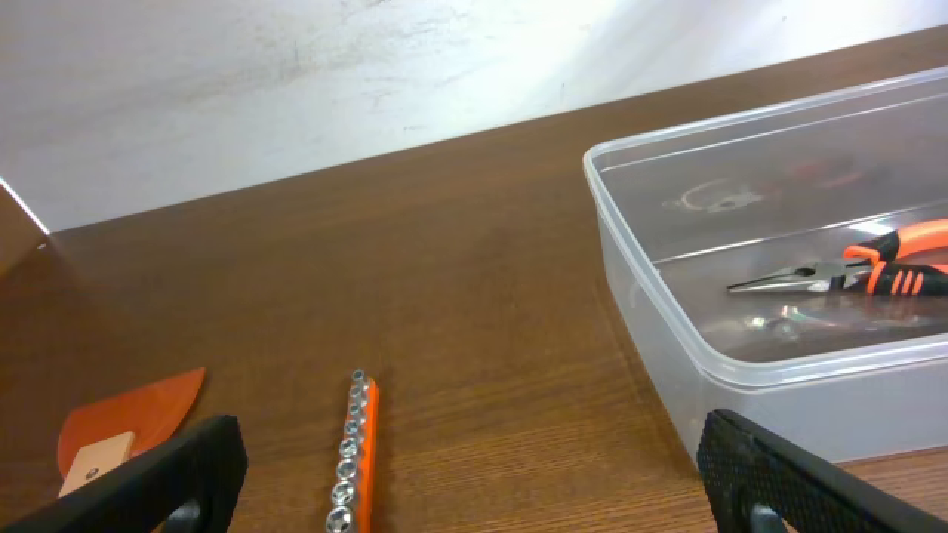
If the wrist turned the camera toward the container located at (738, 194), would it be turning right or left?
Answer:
right
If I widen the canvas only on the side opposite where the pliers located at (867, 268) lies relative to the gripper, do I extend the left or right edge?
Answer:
left
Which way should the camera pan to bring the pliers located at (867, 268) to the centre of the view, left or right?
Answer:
right
